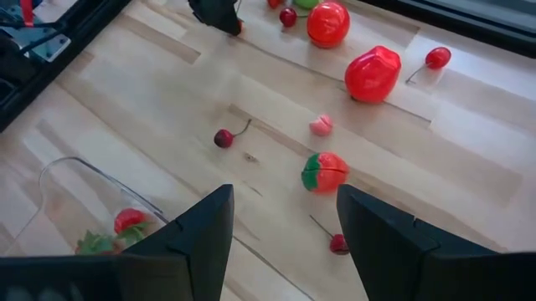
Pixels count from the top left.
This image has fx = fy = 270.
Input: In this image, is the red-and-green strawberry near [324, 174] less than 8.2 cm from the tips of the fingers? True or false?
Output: False.
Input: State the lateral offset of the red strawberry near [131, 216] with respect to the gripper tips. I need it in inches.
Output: Left: 6.4 in.
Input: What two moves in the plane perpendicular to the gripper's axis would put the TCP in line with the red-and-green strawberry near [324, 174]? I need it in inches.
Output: Right: 1.8 in and down: 2.4 in.
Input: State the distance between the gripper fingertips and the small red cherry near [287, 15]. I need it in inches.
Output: About 13.5 in.
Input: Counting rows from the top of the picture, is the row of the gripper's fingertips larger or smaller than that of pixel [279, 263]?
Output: Smaller.
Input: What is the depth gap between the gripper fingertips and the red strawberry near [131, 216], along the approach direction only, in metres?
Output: About 0.164 m.
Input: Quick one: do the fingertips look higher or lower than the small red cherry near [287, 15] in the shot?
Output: Lower.
